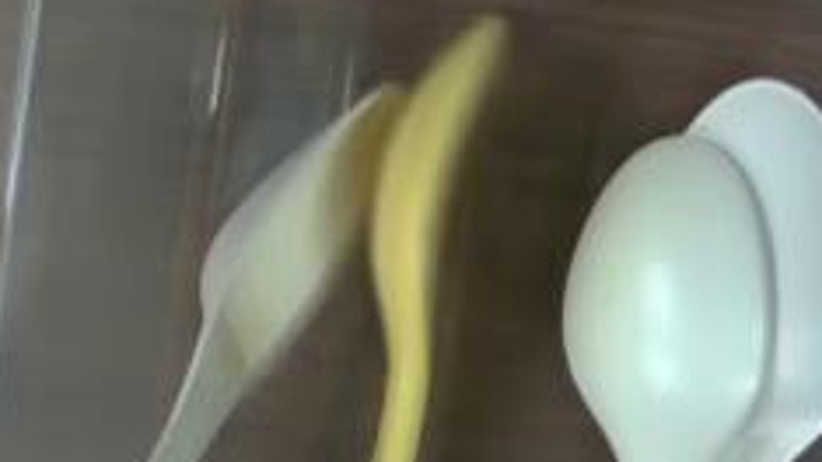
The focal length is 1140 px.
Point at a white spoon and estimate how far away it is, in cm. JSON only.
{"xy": [669, 295], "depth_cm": 18.8}
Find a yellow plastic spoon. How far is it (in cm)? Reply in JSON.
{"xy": [452, 85], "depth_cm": 20.1}
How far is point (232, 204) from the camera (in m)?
0.212
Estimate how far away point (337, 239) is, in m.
0.208
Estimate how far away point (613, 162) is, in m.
0.197
